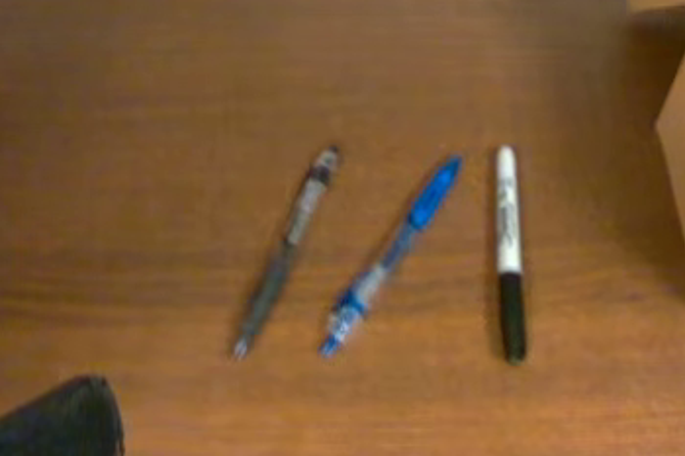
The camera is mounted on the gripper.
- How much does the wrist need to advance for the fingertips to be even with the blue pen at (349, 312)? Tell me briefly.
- Roughly 20.2 centimeters ahead of the tips.
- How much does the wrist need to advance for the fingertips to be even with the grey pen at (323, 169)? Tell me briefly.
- Roughly 28.2 centimeters ahead of the tips.
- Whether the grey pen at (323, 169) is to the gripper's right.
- no
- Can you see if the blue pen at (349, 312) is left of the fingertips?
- yes
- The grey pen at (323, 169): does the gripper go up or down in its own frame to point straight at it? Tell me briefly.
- It's down.
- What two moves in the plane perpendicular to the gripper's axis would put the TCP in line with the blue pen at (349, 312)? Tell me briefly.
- The gripper should go 4.5 centimeters left and 13.7 centimeters down.
